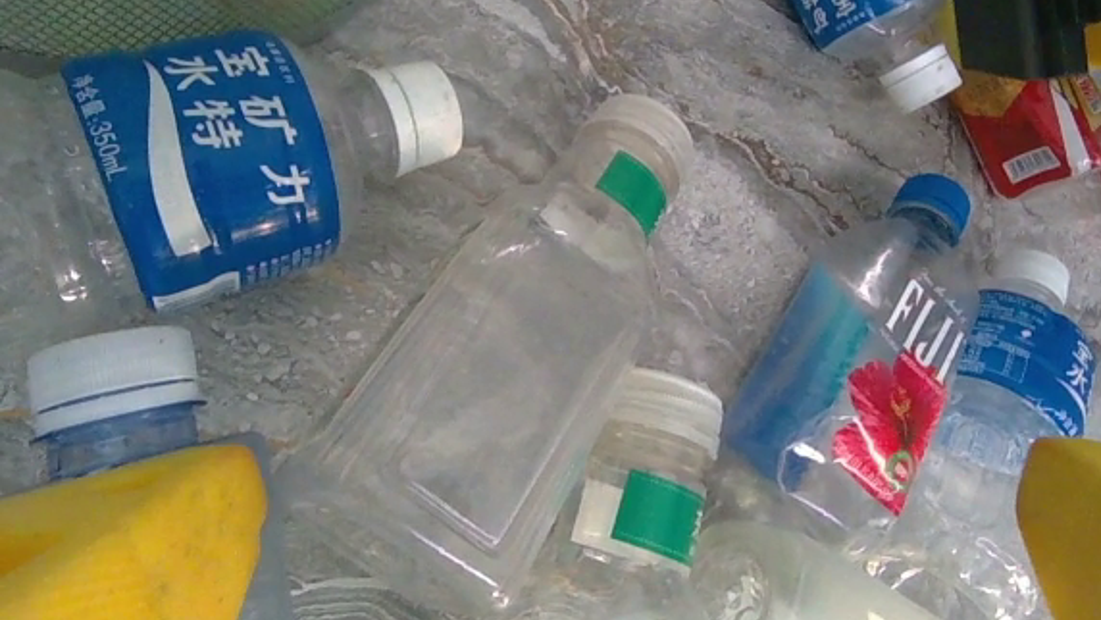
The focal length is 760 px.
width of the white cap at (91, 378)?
18 millimetres
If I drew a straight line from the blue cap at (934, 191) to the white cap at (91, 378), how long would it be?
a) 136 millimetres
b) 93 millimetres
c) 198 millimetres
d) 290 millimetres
d)
